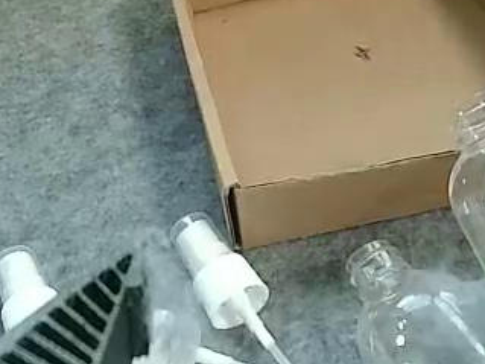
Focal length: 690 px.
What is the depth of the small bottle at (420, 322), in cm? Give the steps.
True size ≈ 3.7 cm
Edges: (357, 332), (466, 316)
Size in the image = √((466 − 357)² + (332 − 316)²) = 110 px
Depth = focal length × true size / size in the image = 690 × 3.7 / 110 = 23.2 cm
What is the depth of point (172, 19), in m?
0.36
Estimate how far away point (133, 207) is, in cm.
28.5
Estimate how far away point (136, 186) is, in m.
0.29
